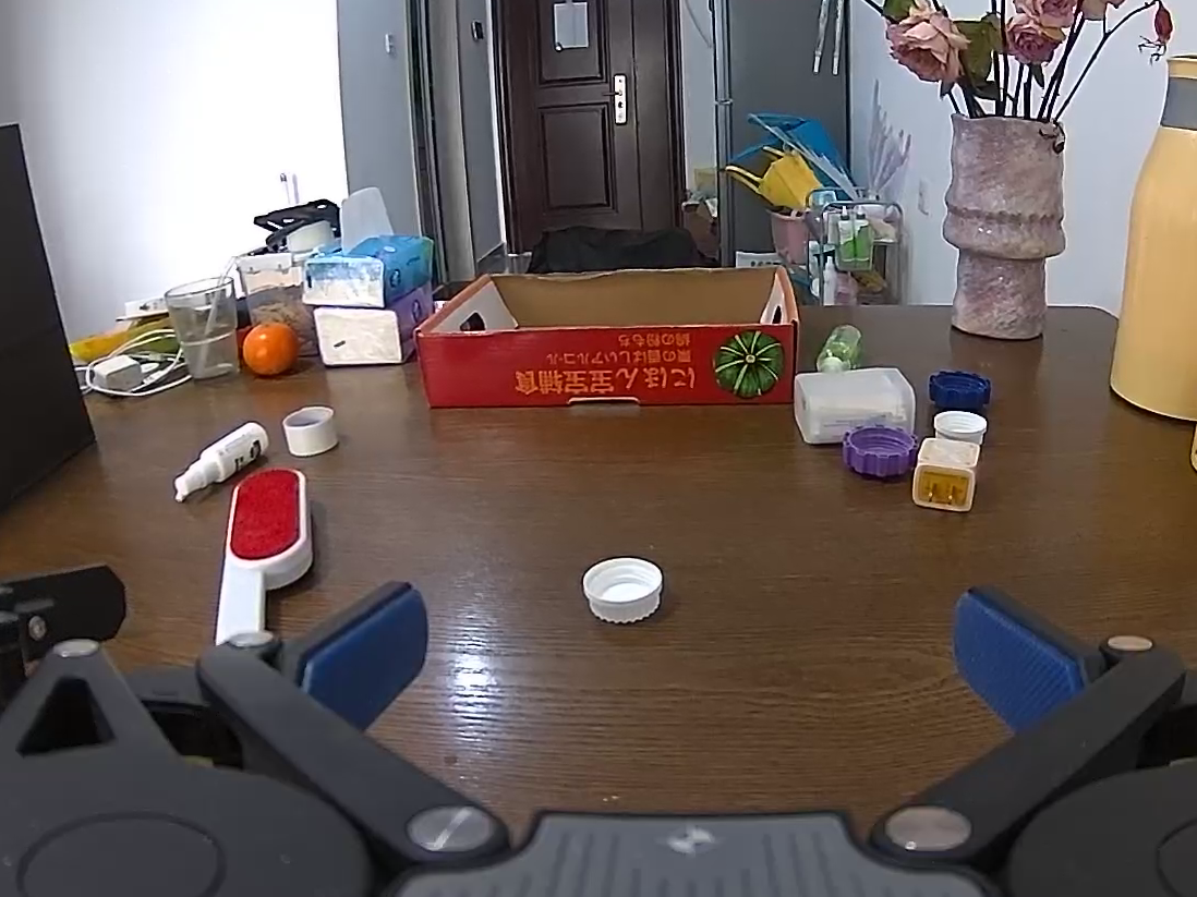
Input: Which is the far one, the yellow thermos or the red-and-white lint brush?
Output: Farther: the yellow thermos
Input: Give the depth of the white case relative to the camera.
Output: 0.582 m from the camera.
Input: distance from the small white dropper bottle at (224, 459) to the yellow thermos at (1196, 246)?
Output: Close to 0.783 m.
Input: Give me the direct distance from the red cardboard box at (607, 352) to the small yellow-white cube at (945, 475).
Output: I get 0.295 m.
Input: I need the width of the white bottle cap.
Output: roughly 0.043 m
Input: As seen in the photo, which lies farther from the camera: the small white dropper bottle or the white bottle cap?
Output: Farther: the small white dropper bottle
